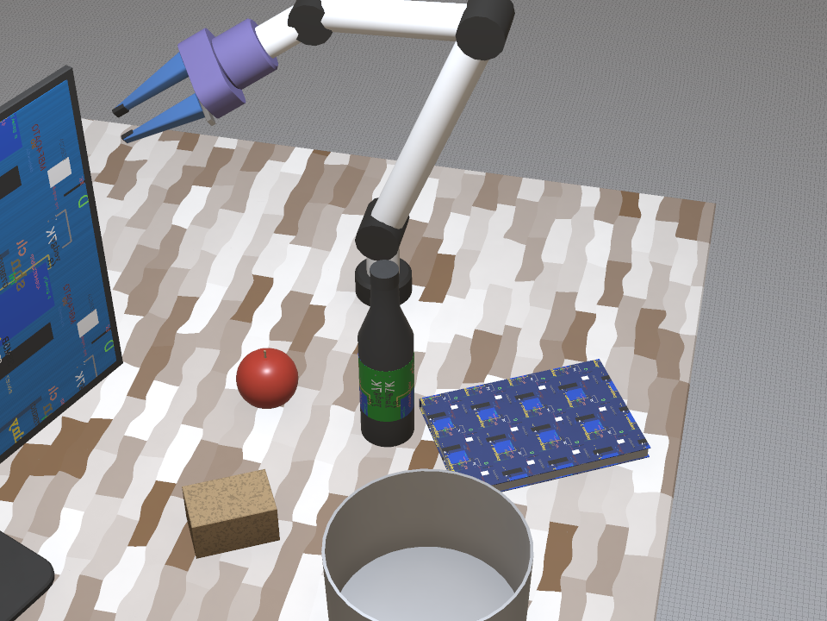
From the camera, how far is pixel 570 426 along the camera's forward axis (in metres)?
1.752

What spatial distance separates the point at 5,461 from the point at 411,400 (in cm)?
45.0

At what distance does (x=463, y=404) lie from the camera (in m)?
1.779

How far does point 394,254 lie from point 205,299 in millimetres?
249

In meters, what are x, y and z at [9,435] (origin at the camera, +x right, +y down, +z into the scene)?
(-0.404, 0.124, 1.583)

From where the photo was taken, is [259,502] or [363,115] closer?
[259,502]

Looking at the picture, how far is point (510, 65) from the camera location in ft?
12.068

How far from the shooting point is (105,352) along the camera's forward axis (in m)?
1.664

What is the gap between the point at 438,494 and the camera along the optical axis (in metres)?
1.588

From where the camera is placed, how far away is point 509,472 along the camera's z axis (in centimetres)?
170.1

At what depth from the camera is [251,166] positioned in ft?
7.030

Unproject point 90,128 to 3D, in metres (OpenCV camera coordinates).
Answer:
(-0.452, -0.254, 2.213)

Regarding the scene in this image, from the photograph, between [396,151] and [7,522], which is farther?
[396,151]

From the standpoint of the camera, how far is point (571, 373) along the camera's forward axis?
181.6cm

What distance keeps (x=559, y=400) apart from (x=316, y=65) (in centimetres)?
205.1

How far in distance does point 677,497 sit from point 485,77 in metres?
1.317

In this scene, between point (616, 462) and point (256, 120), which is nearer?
point (616, 462)
